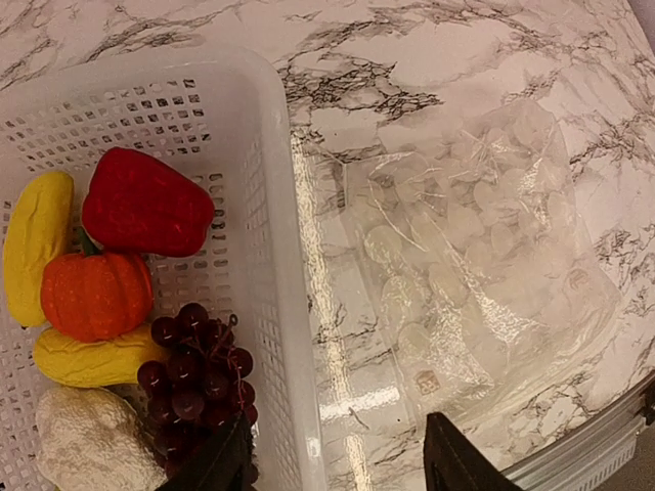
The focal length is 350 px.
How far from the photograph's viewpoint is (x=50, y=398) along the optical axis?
18.3 centimetres

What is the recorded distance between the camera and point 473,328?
28.7cm

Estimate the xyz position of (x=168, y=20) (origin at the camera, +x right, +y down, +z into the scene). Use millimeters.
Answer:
(-160, -223, 255)

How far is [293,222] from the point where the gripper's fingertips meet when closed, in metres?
0.099

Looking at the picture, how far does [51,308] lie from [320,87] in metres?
0.264

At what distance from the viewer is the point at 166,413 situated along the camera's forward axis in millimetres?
175

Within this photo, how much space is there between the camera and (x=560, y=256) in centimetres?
30.7

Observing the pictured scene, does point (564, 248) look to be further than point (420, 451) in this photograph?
Yes

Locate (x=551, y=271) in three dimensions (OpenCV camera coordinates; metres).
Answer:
(0.221, 0.019, 0.304)

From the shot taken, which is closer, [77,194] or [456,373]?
[77,194]

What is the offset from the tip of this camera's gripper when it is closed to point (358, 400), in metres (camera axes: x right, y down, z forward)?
(0.020, 0.069, 0.175)

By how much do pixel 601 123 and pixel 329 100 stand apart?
1.169 feet

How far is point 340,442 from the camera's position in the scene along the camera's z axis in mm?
264

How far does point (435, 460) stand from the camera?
0.259 ft

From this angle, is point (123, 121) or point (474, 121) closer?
point (123, 121)

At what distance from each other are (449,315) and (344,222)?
0.121m

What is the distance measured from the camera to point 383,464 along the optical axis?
0.882ft

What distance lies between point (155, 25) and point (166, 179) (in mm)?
196

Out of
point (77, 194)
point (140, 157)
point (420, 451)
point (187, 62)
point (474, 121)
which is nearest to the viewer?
point (187, 62)

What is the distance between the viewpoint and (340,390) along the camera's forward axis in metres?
0.266

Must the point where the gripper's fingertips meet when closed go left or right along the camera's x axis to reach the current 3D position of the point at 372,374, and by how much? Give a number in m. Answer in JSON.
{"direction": "right", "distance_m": 0.030}

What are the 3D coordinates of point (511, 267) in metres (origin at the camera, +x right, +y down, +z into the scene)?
(0.167, 0.014, 0.296)

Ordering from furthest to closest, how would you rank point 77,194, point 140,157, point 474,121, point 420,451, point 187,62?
point 474,121 > point 420,451 > point 77,194 > point 140,157 > point 187,62

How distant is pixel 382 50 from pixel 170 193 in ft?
0.758

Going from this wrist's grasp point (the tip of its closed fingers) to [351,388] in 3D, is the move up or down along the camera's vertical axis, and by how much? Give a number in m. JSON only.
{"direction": "down", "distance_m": 0.058}

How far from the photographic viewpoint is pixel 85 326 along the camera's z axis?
0.533 feet

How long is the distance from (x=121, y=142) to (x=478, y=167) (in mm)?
300
